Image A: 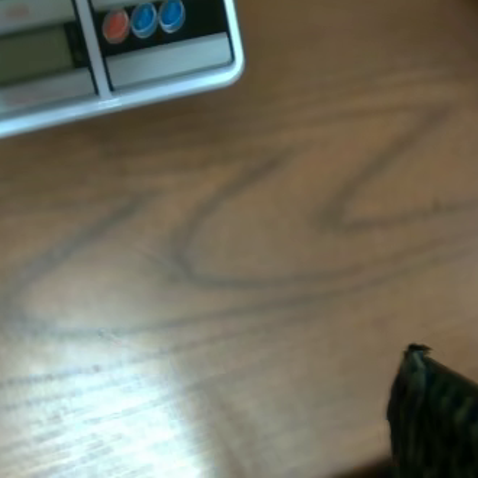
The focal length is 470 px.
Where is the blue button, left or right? Left
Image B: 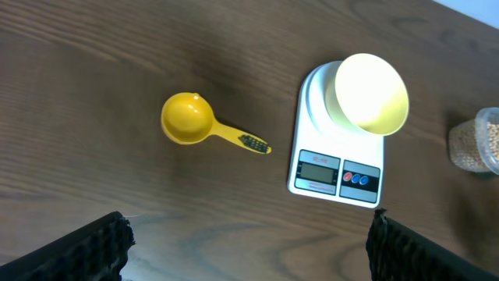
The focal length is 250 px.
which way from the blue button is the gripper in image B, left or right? Left
